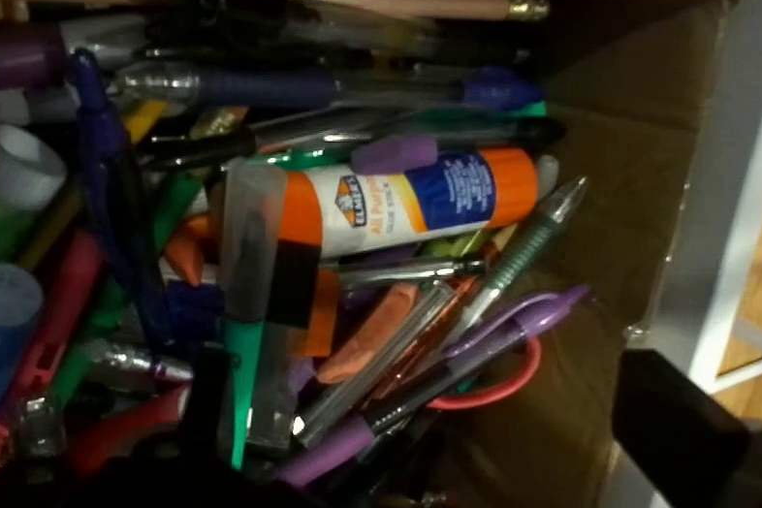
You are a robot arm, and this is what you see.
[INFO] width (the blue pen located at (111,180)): 1.4 centimetres
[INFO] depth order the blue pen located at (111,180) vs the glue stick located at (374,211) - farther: the glue stick
